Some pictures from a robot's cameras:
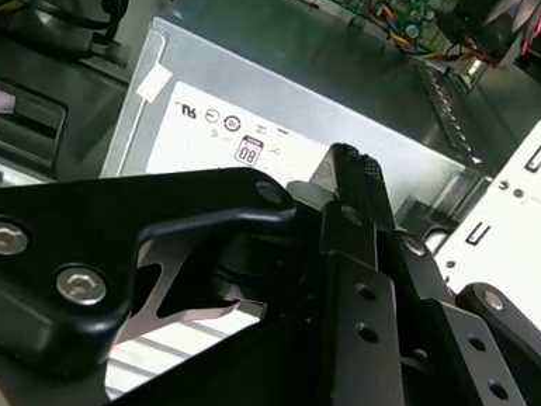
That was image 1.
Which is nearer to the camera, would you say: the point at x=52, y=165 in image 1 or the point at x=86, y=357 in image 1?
the point at x=86, y=357 in image 1
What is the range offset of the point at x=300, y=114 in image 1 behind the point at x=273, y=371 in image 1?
13.5 centimeters
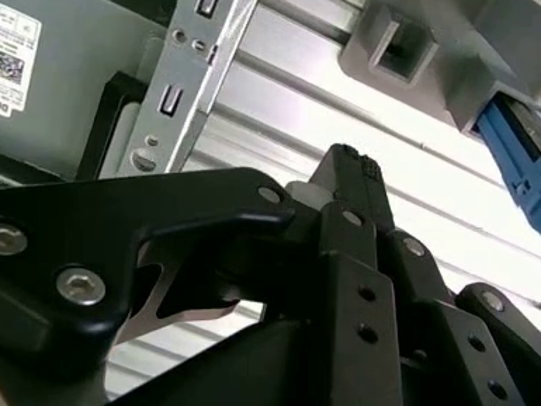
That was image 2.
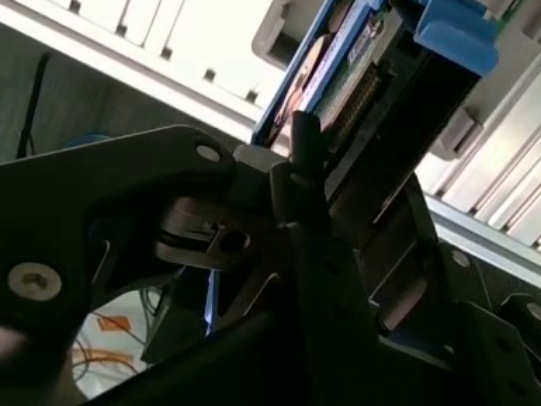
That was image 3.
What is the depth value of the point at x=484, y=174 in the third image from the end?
21.4 centimeters
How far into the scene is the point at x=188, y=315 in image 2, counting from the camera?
11.1 centimeters
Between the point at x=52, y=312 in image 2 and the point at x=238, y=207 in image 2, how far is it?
4.4 centimeters
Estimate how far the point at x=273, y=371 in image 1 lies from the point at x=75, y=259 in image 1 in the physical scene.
3.2 centimeters
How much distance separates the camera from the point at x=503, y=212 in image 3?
52.2 centimeters
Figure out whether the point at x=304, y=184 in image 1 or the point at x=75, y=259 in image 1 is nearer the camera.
the point at x=75, y=259 in image 1
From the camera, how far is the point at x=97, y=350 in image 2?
7.4 centimeters
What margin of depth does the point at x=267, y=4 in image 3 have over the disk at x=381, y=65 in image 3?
31.4 centimeters
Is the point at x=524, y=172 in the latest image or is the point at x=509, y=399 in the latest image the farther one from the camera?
the point at x=524, y=172 in the latest image
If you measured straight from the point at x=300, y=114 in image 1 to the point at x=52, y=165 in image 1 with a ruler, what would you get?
10.6 centimeters
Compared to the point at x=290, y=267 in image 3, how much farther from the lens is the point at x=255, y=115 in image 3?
40.2 centimeters
